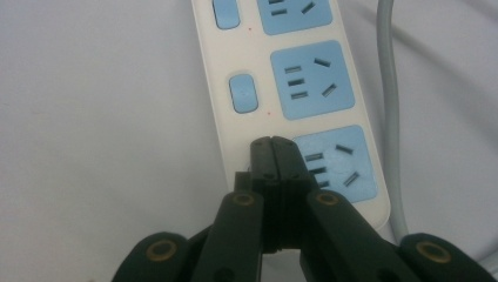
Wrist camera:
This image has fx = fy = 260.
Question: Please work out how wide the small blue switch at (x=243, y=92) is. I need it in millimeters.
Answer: 11

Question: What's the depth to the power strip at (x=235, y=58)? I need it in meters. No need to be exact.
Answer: 0.12

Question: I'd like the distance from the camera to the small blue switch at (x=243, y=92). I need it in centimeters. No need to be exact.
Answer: 12

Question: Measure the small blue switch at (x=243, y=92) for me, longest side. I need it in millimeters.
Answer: 18

